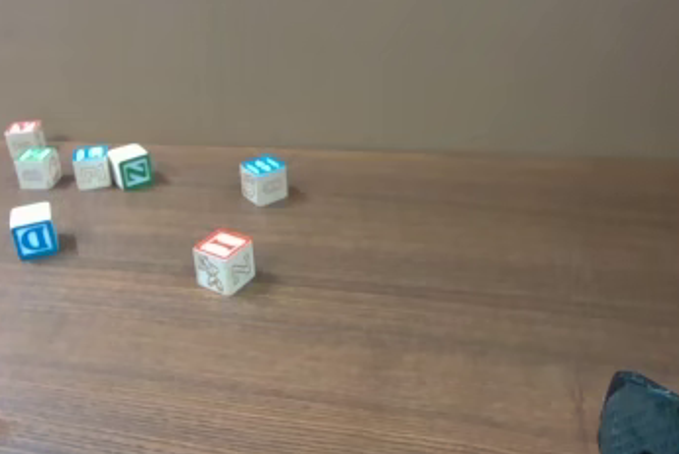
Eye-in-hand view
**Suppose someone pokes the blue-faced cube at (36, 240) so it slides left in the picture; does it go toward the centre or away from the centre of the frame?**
away from the centre

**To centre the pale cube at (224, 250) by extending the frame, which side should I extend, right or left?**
left

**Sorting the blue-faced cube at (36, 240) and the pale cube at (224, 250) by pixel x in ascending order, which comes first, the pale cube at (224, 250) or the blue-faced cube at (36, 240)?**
the blue-faced cube

